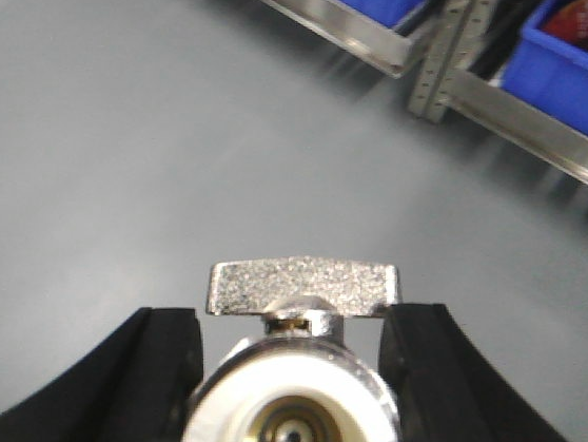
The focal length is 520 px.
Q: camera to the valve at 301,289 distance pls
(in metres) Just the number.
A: 0.142
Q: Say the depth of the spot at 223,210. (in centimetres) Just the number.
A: 133.8
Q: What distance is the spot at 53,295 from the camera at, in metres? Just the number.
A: 1.175
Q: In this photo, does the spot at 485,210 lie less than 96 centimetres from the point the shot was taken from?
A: no
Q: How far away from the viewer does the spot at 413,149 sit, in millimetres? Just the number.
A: 1501
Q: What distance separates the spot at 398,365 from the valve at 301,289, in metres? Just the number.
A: 0.046
